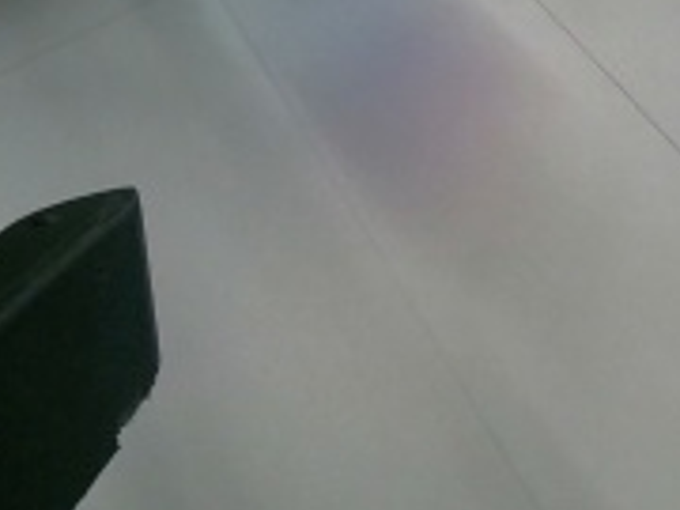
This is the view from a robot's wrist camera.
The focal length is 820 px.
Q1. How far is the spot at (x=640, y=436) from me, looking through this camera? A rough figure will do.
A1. Approx. 20 cm

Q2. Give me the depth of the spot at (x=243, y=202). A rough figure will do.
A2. Approx. 27 cm

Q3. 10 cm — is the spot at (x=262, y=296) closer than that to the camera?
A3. No

